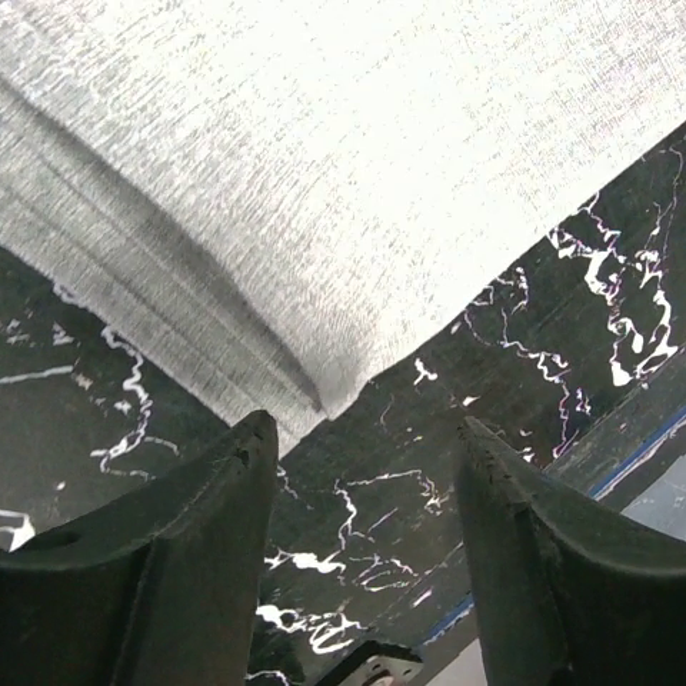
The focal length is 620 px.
> The cloth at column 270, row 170, left or right of the fingertips, and how much?
A. 2.2 cm to the left
B. 2.2 cm to the right
A
> Give the along-axis distance from the fingertip plane to the cloth.
A. 2.6 cm
B. 4.6 cm
B
